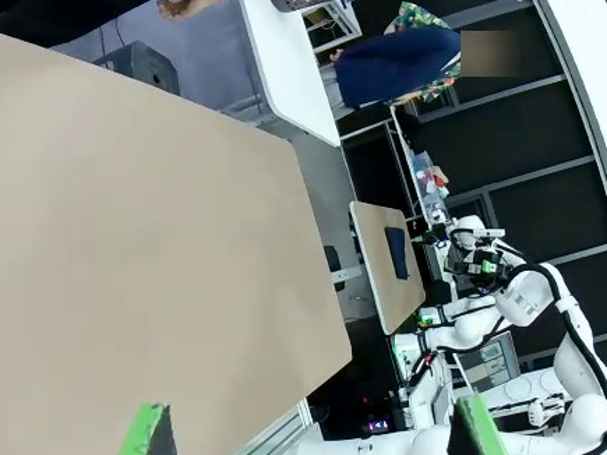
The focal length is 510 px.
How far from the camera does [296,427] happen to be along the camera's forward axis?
117.1 centimetres

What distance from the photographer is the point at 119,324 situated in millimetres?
571

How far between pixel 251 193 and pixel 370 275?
1174mm

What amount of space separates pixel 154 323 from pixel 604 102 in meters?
4.42

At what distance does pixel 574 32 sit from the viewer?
3.86 metres

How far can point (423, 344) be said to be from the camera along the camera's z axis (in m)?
2.15

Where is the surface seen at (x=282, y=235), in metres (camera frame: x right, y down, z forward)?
(-0.045, 0.016, 1.097)

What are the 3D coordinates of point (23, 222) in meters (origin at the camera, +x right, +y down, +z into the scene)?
(-0.297, -0.010, 0.482)

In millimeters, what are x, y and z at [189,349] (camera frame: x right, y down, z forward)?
(-160, 168, 679)

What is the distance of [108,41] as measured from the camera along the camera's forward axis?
211.3 cm

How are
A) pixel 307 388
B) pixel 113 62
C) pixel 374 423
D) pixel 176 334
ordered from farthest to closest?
pixel 374 423 > pixel 113 62 > pixel 307 388 > pixel 176 334

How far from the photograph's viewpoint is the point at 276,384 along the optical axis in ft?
2.86

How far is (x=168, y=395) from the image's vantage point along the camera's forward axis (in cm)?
60.8

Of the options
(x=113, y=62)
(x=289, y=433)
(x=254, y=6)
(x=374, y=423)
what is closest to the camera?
(x=289, y=433)

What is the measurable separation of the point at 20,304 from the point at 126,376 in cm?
16.3

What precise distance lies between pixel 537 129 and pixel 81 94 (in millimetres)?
4426

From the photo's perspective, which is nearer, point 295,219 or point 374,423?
point 295,219

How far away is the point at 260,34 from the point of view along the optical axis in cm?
137.7

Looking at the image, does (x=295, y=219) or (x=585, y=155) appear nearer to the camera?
(x=295, y=219)

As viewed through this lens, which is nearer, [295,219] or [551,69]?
[295,219]

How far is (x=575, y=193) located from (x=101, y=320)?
4537 mm

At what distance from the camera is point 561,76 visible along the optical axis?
4089 millimetres

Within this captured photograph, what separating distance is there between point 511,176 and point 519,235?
547 mm
